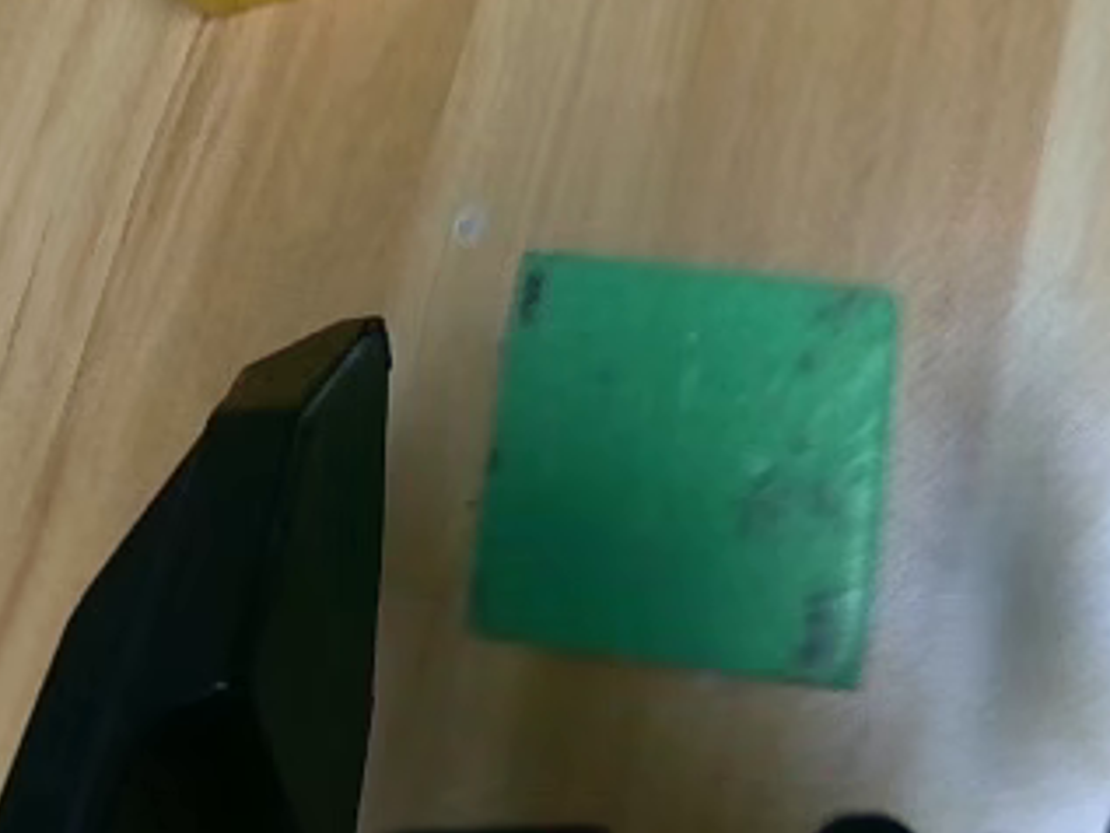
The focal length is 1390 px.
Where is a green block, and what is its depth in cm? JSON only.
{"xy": [691, 425], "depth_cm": 17.3}
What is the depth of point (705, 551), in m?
0.17
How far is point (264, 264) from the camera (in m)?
0.18
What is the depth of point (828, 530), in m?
0.17
